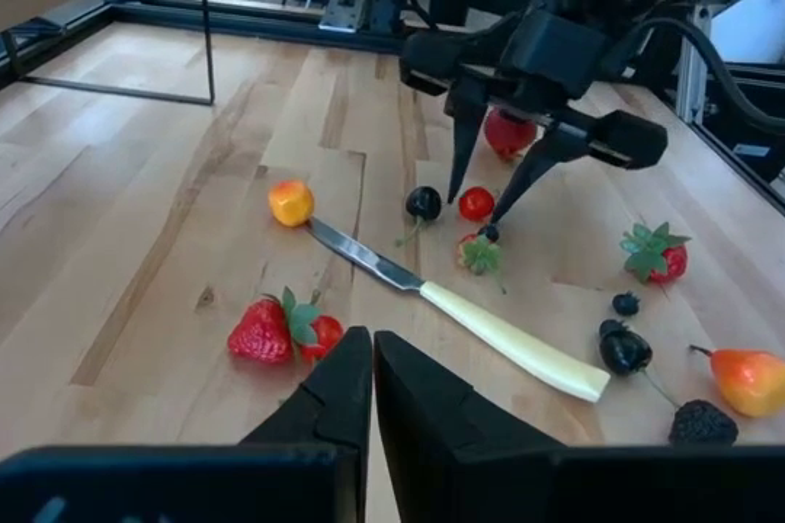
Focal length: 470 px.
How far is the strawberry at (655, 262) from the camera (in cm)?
31.6
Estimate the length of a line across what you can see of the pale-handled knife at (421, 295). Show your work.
Physical size ≈ 18.4 cm
Opposite edges: (320, 241), (602, 391)
Apparent size = √((602 - 320)² + (391 - 241)²) = 319 px
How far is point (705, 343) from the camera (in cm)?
28.1
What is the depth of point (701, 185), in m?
0.430
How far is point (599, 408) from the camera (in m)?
0.240
